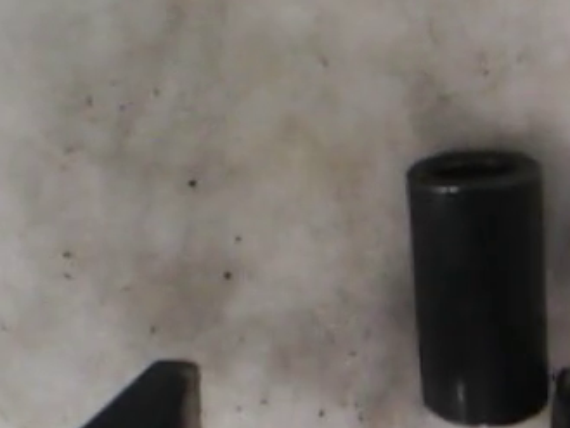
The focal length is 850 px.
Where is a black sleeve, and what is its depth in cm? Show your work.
Pixel: (480, 286)
Endpoints: (474, 151), (482, 425)
Apparent size = √((482 − 474)² + (425 − 151)²) = 274 px
True size ≈ 3.7 cm
Depth = focal length × true size ÷ apparent size = 850 × 3.7 ÷ 274 = 11.5 cm
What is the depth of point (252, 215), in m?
0.12
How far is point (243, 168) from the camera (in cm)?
12.2
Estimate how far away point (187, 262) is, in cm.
12.7
